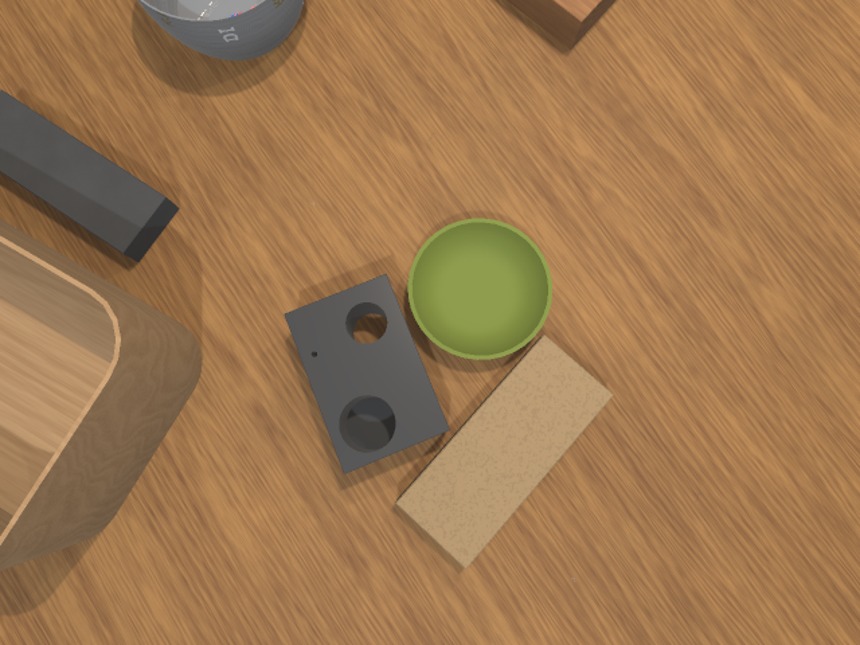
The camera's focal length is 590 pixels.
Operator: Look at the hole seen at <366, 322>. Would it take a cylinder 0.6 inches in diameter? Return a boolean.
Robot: True
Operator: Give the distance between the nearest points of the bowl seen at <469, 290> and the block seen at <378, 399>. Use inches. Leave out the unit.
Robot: 0.3
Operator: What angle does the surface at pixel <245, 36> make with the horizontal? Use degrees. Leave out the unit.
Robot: 83
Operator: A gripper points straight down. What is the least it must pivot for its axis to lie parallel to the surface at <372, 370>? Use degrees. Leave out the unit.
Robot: 90
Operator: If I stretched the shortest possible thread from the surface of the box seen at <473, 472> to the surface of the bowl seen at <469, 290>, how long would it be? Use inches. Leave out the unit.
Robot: 0.2
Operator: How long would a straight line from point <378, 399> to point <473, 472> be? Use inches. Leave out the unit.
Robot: 3.3
